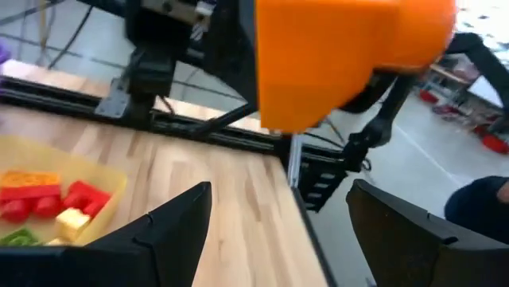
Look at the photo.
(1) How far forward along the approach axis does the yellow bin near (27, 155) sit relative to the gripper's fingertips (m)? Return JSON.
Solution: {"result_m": 0.247}
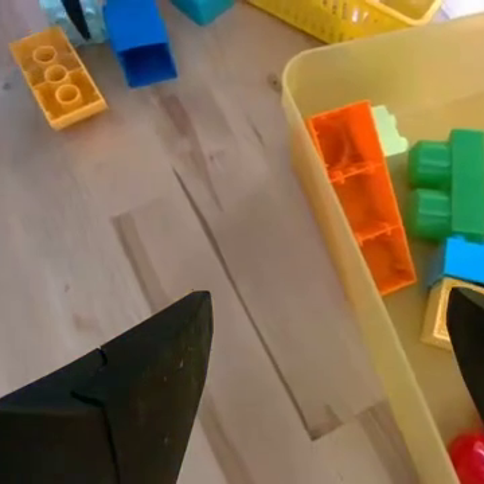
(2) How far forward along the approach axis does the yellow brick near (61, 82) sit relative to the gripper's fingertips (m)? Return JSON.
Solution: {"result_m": 0.167}
